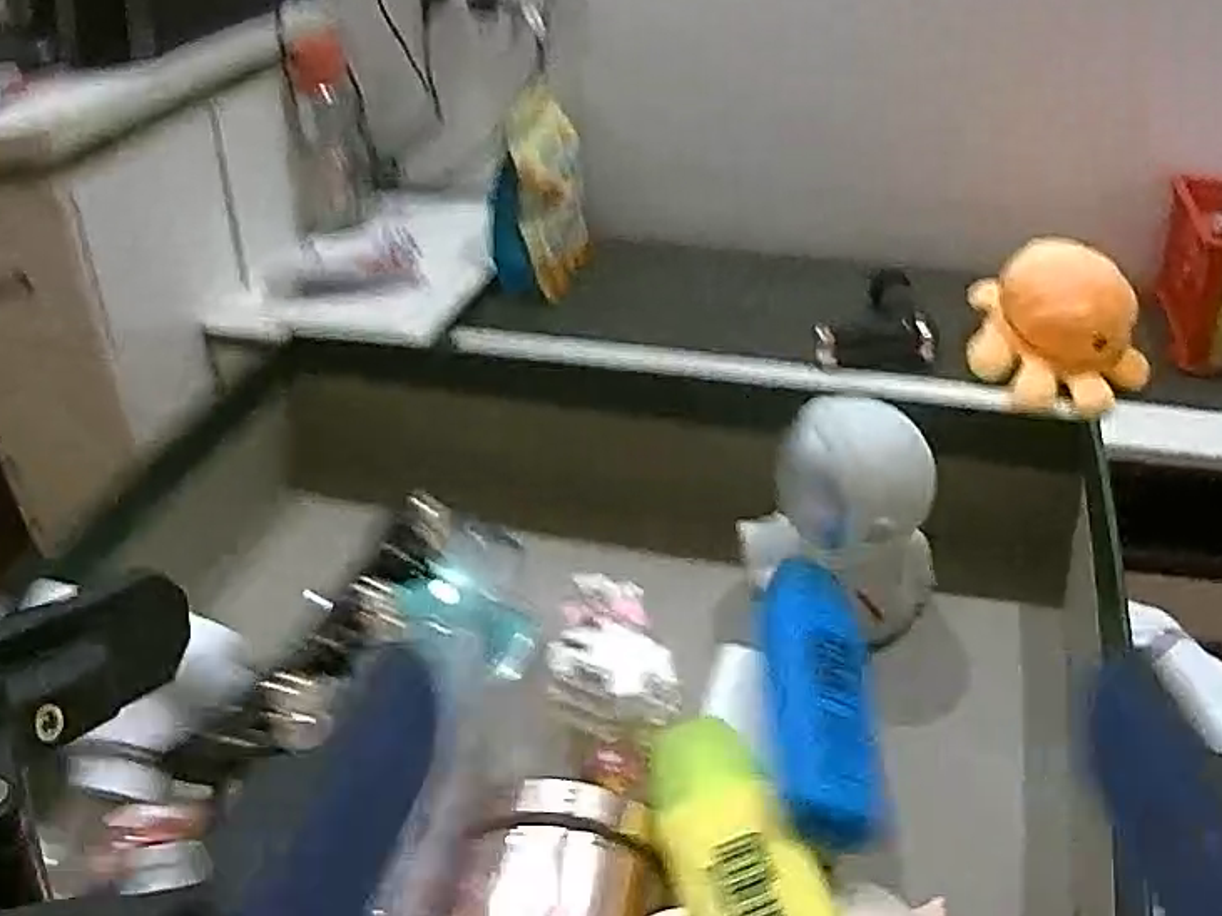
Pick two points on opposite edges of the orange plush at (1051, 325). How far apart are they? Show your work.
Actual size ≈ 15.3 cm
Edge pixels: (982, 322), (1132, 330)
Apparent size = √((1132 - 982)² + (330 - 322)²) = 150 px
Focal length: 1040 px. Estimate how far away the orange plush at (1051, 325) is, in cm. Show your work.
Distance = focal length · actual size / apparent size = 1040 · 15.3 / 150 = 106.1 cm
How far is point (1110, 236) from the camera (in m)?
1.213
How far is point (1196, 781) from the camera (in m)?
0.085
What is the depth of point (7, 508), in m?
1.417
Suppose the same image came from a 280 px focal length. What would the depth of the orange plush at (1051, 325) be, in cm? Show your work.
Distance = focal length · actual size / apparent size = 280 · 15.3 / 150 = 28.6 cm
